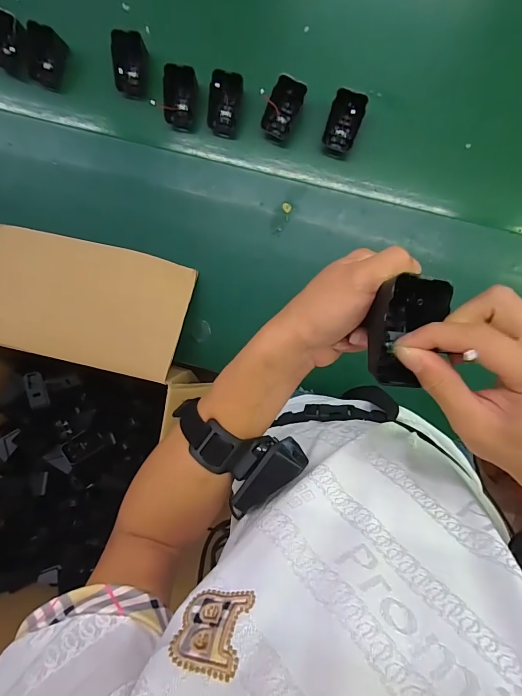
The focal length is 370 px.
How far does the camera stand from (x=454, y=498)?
28.7 cm

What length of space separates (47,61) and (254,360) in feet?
1.94

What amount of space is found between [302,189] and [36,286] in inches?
17.73

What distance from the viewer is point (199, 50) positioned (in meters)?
0.53

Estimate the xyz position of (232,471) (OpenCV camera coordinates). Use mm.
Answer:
(-24, 101, 302)

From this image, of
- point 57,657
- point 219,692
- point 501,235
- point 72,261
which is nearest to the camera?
point 219,692

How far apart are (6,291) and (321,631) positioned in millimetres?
624

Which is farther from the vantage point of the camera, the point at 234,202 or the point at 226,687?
the point at 234,202

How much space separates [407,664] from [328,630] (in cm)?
3.8

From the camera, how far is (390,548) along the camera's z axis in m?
0.24

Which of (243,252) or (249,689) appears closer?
(249,689)

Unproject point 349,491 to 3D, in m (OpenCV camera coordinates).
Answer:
(0.066, 0.108, 0.278)

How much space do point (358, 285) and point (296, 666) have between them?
0.659 feet

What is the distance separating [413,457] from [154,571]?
23.1cm

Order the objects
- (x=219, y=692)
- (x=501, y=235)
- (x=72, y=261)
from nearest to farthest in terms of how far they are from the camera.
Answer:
(x=219, y=692)
(x=501, y=235)
(x=72, y=261)

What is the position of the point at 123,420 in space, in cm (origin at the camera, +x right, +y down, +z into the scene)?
(-26.4, 13.8, 70.9)

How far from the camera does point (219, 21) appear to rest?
0.54 meters

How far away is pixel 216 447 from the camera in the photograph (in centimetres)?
28.0

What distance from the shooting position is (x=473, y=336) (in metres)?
0.21

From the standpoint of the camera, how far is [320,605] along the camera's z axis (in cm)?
19.7

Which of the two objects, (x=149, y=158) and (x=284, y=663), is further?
(x=149, y=158)

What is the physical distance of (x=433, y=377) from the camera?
0.22 meters

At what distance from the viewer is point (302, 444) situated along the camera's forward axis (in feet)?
1.18
